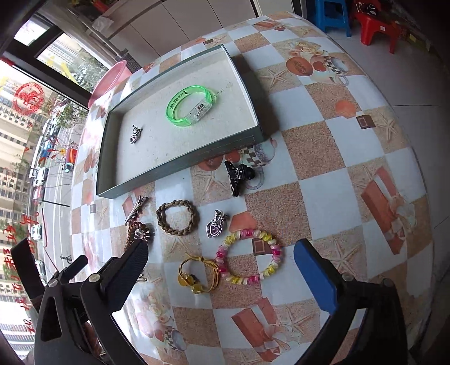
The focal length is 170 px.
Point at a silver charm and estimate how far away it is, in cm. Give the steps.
Location: (214, 227)
Edge pixels: (210, 237), (221, 210)
Apparent span = sqrt((221 - 210)**2 + (237 - 210)**2) = 29 px
Real span ~ 3.4 cm
Distance = focal length * real span / apparent span = 170 * 3.4 / 29 = 19.9 cm
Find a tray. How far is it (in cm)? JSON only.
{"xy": [166, 148], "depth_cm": 25.0}
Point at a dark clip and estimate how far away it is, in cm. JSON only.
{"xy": [239, 174], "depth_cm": 18.5}
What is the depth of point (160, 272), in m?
0.215
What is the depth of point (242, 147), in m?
0.204
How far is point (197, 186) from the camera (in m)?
0.221
